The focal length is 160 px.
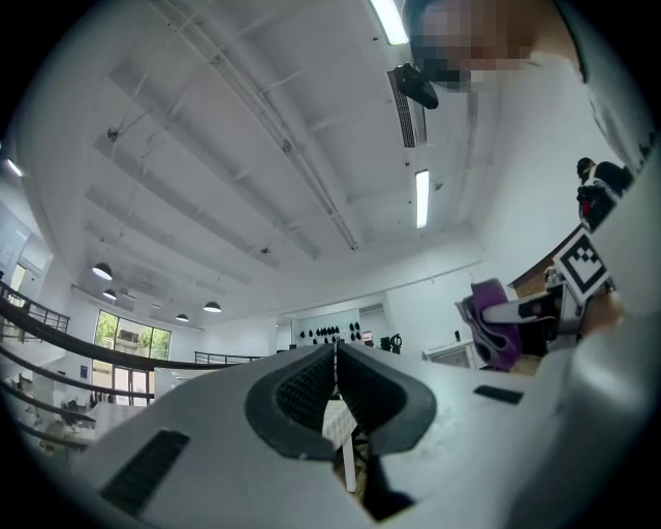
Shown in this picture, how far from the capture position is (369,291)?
3515 mm

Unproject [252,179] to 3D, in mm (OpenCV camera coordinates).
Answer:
(-1391, -1486, 2329)

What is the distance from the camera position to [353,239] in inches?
144.52

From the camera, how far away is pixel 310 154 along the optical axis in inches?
73.16

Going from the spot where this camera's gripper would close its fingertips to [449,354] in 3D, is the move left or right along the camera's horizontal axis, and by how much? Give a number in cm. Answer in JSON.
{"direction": "right", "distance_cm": 196.4}

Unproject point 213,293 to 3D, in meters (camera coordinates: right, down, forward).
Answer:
(-4.636, 1.141, 5.127)

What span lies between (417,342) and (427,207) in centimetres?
259.0

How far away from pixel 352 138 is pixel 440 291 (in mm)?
3298

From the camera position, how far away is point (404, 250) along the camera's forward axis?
3574 millimetres

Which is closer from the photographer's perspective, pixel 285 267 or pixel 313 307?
pixel 313 307

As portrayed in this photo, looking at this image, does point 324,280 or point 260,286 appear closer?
point 324,280

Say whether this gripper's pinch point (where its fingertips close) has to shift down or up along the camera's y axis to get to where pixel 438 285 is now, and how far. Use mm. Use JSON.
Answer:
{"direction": "down", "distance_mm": 403}

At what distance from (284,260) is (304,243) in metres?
1.191

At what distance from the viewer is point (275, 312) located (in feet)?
14.163

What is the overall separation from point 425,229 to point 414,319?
213.0cm

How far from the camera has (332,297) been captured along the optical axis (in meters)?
3.832

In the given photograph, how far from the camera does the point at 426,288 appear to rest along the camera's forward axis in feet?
10.083

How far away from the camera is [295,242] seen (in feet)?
12.198

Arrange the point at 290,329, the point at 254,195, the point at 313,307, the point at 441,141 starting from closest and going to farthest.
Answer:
1. the point at 441,141
2. the point at 254,195
3. the point at 313,307
4. the point at 290,329

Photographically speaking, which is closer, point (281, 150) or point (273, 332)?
point (281, 150)

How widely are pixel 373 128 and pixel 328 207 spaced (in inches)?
59.70

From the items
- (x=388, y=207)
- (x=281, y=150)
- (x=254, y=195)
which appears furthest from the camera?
(x=388, y=207)

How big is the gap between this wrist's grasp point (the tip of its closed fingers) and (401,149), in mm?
2796

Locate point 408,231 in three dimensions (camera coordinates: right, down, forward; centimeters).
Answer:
(190.3, -82.3, 363.8)

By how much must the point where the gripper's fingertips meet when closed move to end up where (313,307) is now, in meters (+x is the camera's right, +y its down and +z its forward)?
(-0.511, 1.069, 3.863)

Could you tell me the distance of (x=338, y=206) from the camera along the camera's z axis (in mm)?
2715

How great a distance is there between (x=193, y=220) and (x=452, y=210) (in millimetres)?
5684
